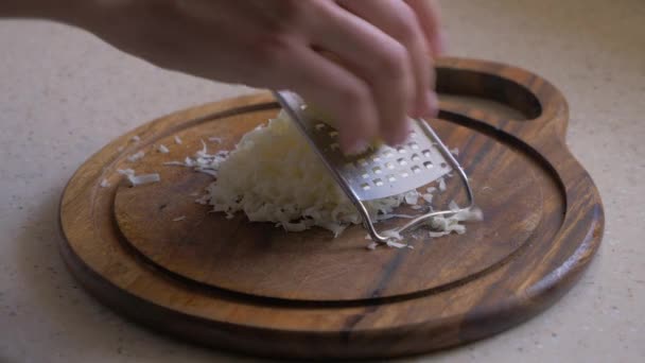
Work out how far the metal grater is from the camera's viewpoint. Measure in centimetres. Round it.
67

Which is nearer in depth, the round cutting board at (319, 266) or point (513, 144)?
round cutting board at (319, 266)

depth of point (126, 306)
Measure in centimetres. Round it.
61

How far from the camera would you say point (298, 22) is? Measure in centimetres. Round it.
56

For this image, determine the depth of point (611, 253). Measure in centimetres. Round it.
65

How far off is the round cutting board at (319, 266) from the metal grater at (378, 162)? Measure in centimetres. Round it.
7

